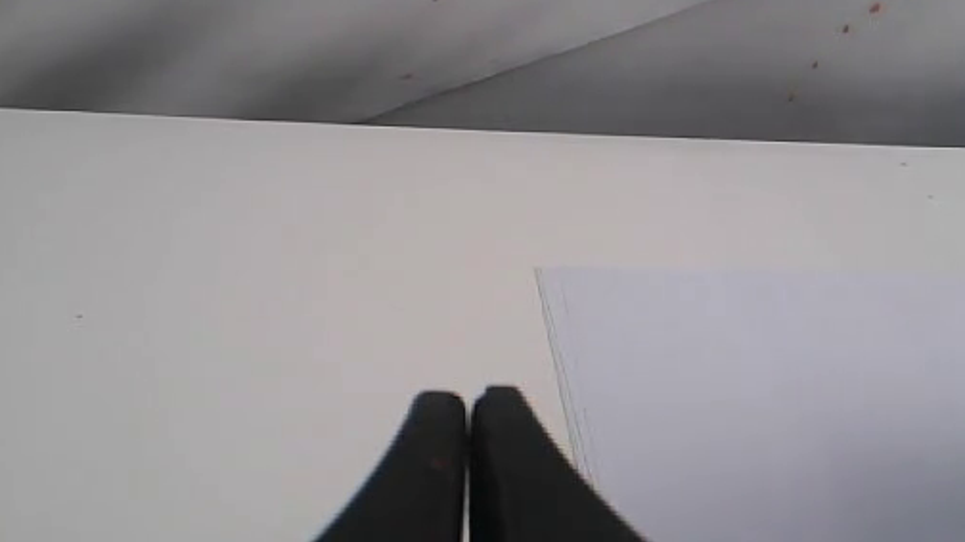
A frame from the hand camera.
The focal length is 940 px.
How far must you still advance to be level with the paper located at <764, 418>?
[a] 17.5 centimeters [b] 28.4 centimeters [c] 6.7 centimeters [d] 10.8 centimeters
b

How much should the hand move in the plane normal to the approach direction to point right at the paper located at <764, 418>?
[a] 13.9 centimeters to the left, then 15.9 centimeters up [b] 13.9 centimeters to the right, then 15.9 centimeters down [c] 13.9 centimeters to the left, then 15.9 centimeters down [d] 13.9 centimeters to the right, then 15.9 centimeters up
b

